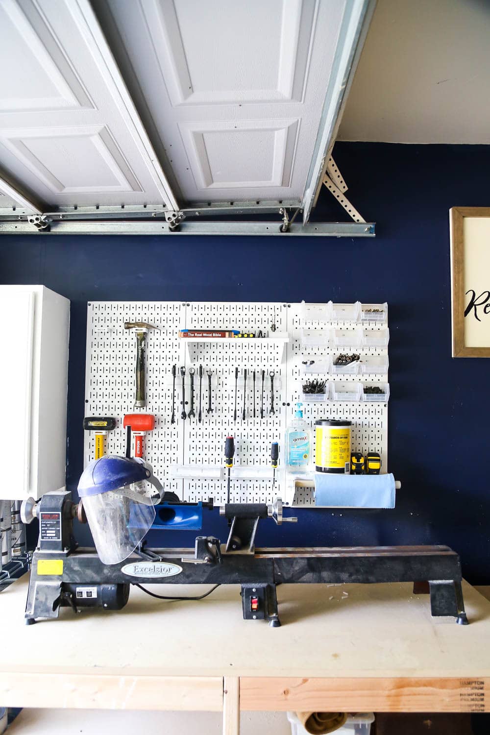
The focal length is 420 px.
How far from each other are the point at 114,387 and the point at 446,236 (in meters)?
1.73

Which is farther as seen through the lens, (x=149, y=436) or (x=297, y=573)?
(x=149, y=436)

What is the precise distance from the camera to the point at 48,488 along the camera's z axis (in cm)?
177

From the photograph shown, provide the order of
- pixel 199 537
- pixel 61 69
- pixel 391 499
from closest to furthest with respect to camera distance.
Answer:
pixel 61 69 → pixel 199 537 → pixel 391 499

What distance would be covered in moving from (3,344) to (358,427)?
155 cm

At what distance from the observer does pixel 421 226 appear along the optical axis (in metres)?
2.02

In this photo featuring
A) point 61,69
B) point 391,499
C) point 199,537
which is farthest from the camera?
point 391,499

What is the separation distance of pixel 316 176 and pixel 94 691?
1.84 meters

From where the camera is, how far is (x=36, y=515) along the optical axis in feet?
4.79

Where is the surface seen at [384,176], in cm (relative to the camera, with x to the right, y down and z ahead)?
(68, -92, 202)

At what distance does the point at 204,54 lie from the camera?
1.12 meters

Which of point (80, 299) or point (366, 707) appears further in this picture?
point (80, 299)

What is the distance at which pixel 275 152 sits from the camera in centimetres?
154

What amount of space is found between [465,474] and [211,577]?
128 cm

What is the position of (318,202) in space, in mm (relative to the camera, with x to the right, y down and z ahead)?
(354, -799, 2020)

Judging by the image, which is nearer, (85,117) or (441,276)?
(85,117)

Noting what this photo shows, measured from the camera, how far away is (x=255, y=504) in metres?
1.50

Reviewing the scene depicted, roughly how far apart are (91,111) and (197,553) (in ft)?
4.88

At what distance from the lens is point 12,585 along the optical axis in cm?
169

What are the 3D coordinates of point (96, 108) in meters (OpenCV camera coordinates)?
(-0.46, -0.81, 1.31)

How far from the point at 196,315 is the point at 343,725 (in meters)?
1.64

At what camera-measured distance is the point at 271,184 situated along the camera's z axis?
178 cm

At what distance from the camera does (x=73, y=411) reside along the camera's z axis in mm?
1959
